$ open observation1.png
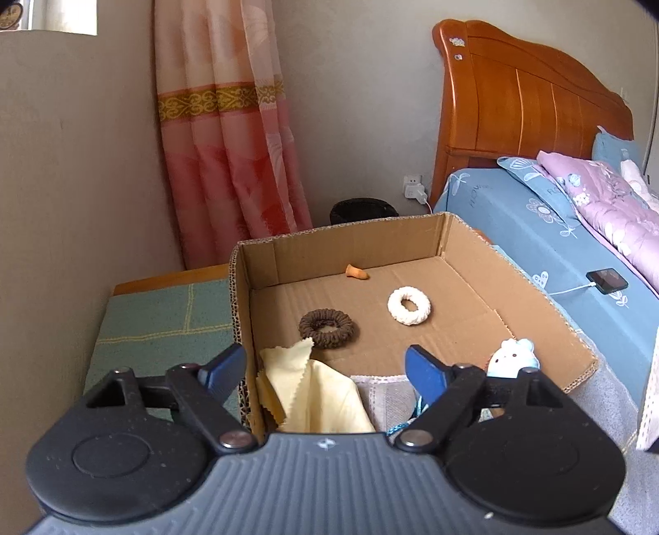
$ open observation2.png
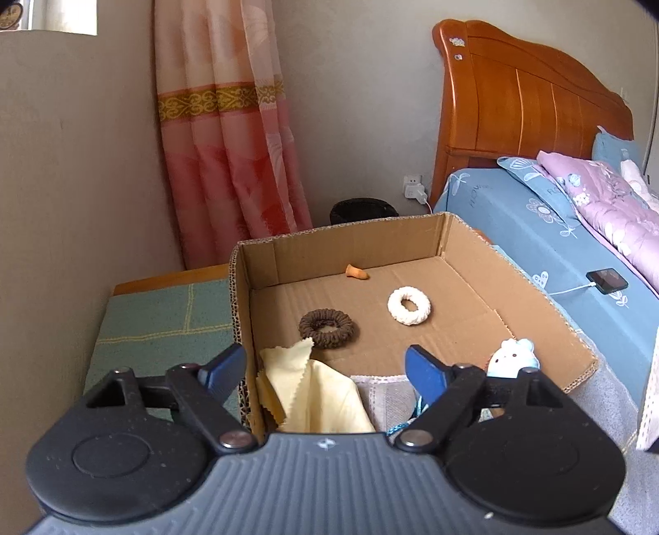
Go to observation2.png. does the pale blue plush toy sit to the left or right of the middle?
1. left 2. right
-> 2
